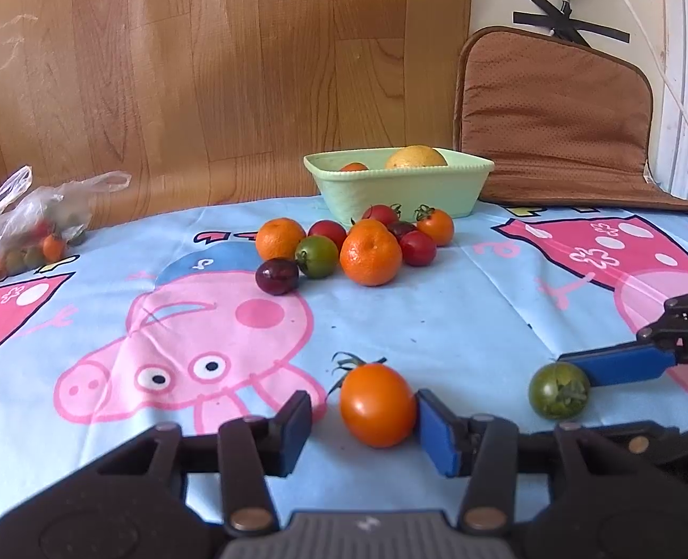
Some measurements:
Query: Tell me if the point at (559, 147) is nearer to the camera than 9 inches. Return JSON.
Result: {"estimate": false}
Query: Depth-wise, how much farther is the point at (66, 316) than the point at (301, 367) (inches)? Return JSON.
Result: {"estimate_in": 2.4}
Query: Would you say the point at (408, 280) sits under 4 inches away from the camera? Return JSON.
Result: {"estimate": false}
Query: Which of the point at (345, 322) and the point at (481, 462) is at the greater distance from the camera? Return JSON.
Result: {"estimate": "point at (345, 322)"}
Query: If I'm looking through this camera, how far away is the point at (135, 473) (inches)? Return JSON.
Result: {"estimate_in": 2.9}
